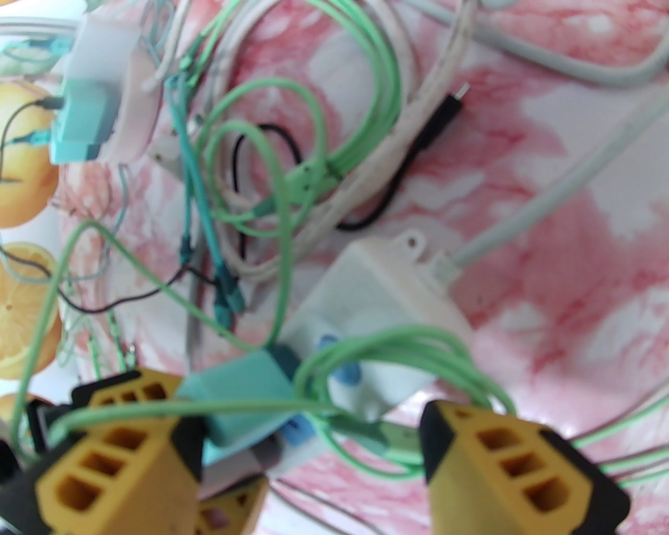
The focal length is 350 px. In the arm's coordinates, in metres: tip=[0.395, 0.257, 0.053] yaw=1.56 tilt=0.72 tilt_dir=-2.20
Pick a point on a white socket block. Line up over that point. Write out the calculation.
White socket block: pixel (386, 298)
Where the gripper would land: (344, 408)
Gap right in the image ~ 0.009 m
Gap up in the image ~ 0.035 m
Image right, in the arm's axes = (cos(yaw), sin(yaw)) = (cos(1.56), sin(1.56)) = (0.011, 1.000)
Image up, in the arm's axes = (-sin(yaw), cos(yaw)) = (-1.000, 0.011)
Move = gap right * image right + gap up * image up = 0.009 * (0.011, 1.000) + 0.035 * (-1.000, 0.011) = (-0.035, 0.009) m
Goal = tip + move = (0.395, 0.257) + (-0.035, 0.009) = (0.360, 0.266) m
Distance to move = sqrt((-0.035)**2 + 0.009**2) = 0.036 m
Lined up before the move (within 0.02 m)? 0.036 >= 0.02, so no
